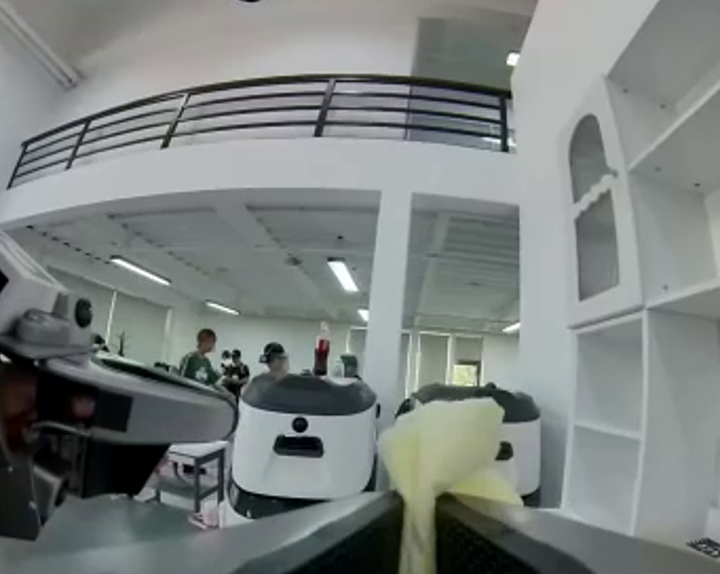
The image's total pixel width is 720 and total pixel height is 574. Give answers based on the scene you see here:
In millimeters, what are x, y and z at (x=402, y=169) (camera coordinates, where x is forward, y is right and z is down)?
(2221, 277, -829)

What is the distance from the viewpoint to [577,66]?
1.208 meters

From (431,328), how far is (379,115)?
2835mm

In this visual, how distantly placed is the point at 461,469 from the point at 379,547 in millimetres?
38

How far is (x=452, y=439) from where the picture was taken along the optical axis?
9.8cm

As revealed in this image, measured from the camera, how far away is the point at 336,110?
2.656 metres

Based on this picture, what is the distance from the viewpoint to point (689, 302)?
38.3cm

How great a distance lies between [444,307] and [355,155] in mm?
2873

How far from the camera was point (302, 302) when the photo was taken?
4.805 meters

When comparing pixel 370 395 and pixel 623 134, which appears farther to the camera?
pixel 370 395

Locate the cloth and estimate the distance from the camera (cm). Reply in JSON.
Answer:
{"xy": [438, 484], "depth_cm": 9.1}

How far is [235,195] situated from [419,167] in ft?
4.641

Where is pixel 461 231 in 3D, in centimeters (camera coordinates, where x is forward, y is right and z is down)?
(293.3, 94.0, -55.0)

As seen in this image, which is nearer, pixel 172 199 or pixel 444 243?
pixel 172 199

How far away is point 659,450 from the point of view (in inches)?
14.89

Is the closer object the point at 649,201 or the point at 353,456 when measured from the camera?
the point at 649,201

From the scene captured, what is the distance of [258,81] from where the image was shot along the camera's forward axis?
283.6 cm

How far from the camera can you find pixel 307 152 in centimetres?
235.4
